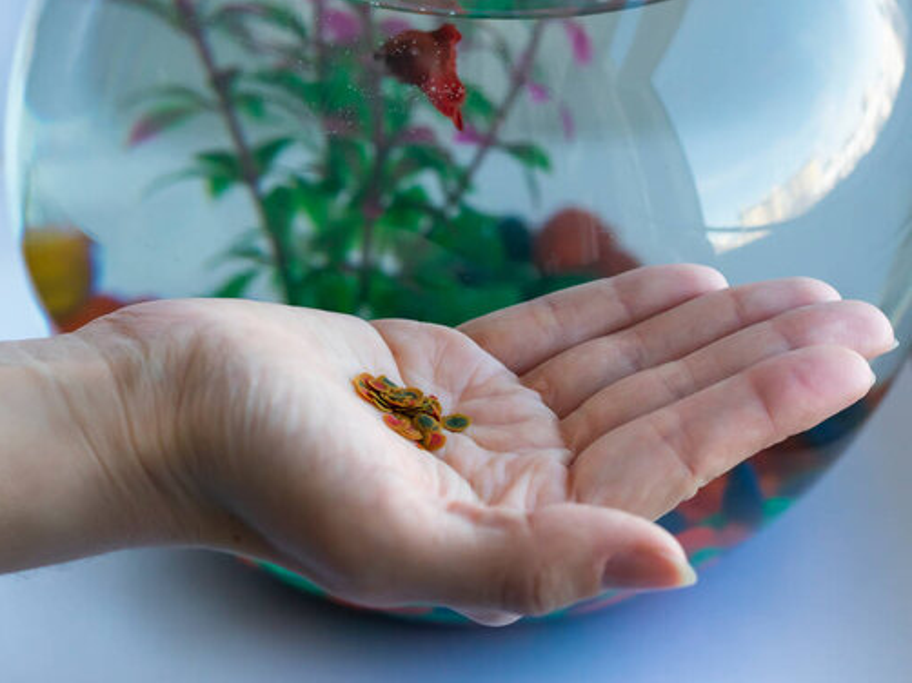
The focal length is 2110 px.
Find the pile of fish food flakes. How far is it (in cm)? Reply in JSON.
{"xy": [409, 411], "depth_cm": 39.4}
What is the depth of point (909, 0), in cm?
45.7
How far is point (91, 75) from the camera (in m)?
0.455
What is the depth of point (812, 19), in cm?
43.5
